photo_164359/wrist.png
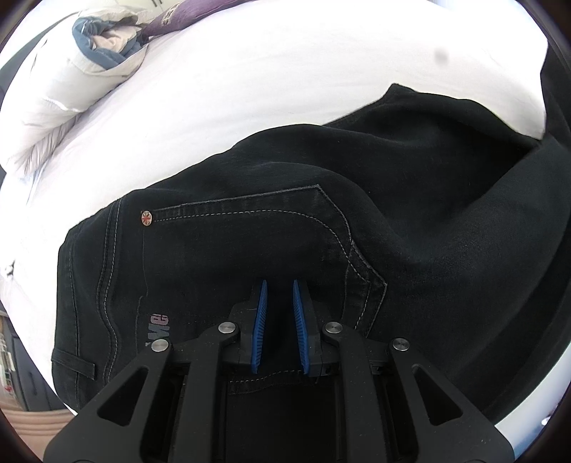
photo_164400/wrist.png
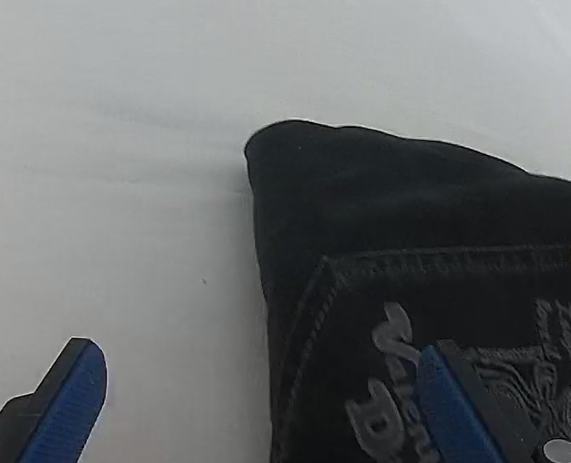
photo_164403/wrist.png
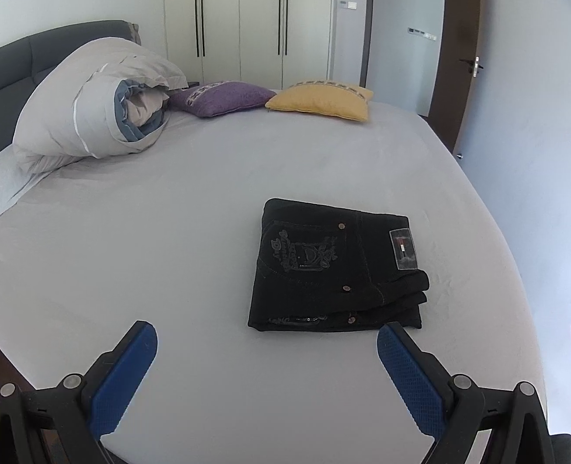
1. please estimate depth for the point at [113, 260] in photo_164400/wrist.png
212 millimeters
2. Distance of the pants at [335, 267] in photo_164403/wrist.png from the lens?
424 millimeters
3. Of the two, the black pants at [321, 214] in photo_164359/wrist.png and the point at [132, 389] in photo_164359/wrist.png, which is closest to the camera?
The point at [132, 389] in photo_164359/wrist.png
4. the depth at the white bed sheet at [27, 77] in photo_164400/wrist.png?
265 millimeters
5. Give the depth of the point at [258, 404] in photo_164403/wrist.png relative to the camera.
278 millimeters
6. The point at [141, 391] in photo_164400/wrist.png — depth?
181 millimeters
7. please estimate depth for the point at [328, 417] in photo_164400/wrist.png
145 millimeters
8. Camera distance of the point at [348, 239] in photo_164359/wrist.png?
118 millimeters
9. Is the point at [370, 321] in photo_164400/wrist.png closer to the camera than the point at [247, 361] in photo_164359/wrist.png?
No
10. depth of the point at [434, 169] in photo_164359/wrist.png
132 millimeters
